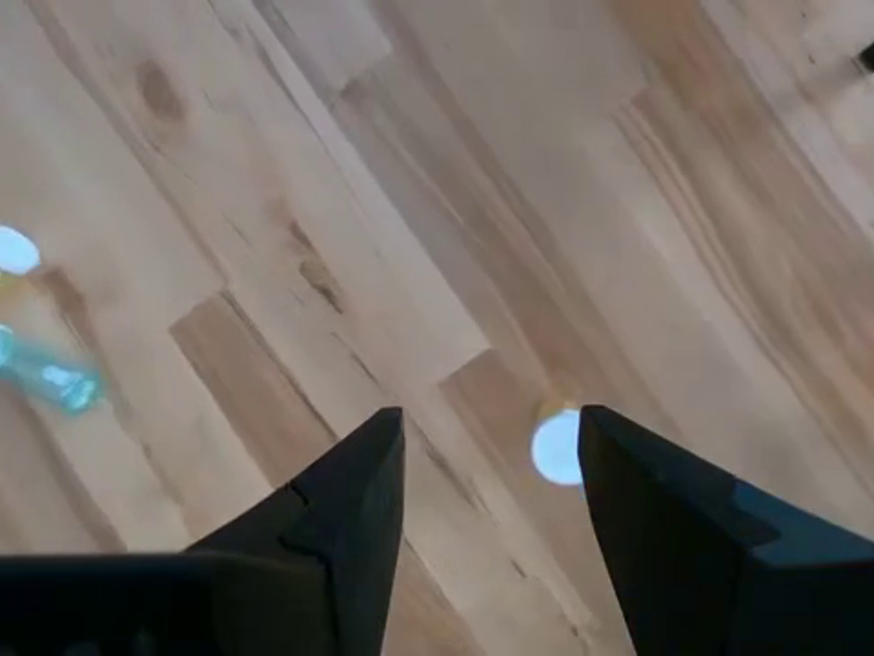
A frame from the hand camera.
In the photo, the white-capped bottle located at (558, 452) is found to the right of the gripper.
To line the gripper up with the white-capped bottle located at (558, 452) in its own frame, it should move 0.031 metres right and 0.064 metres down.
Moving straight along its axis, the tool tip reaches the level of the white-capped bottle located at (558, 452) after 0.093 metres.
